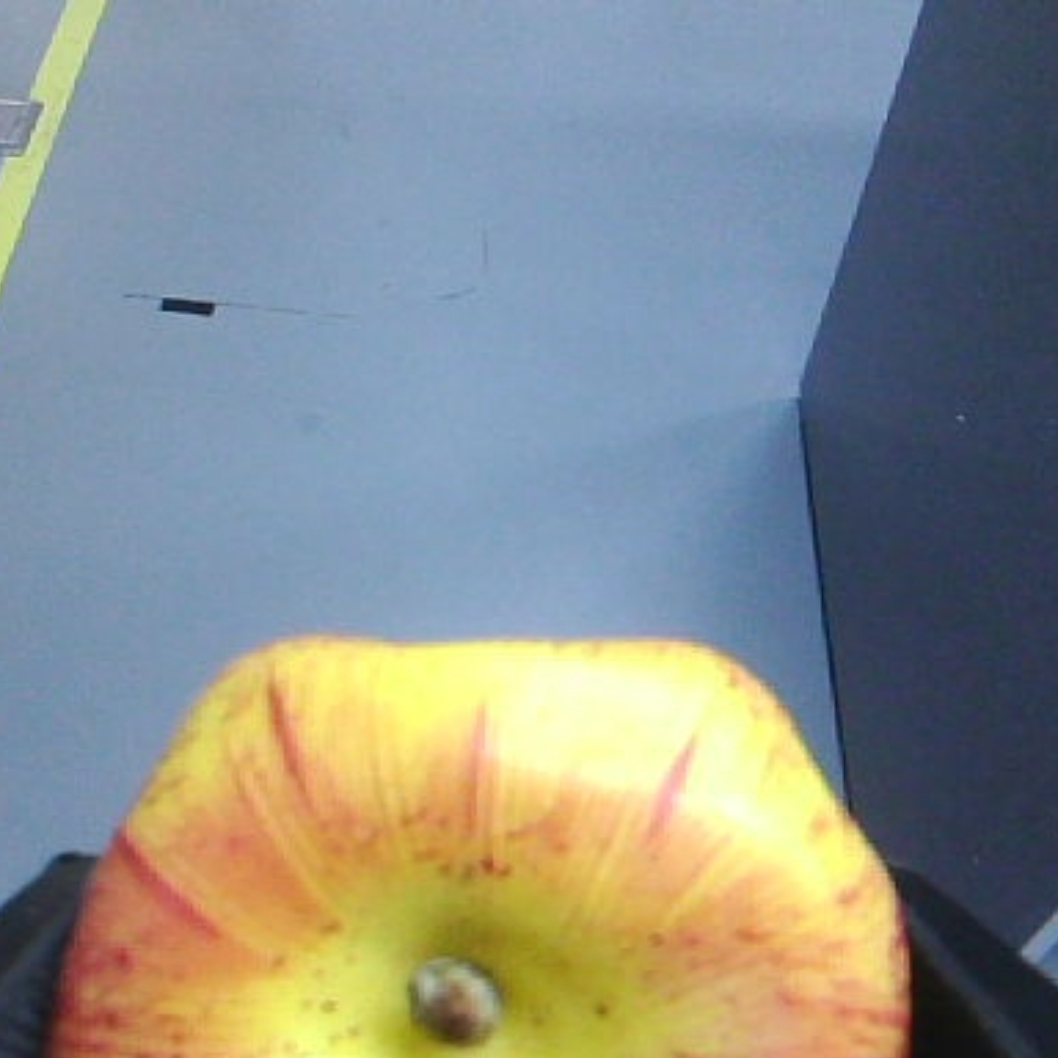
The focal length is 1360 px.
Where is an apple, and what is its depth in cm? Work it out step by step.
Pixel: (483, 993)
Edges: (61, 980), (905, 980)
Size in pixels = 905 − 61 = 844 px
Actual size ≈ 6.1 cm
Distance = focal length × actual size / size in pixels = 1360 × 6.1 / 844 = 9.8 cm
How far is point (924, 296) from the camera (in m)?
1.125
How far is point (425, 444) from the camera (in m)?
1.494
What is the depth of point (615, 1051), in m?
0.097
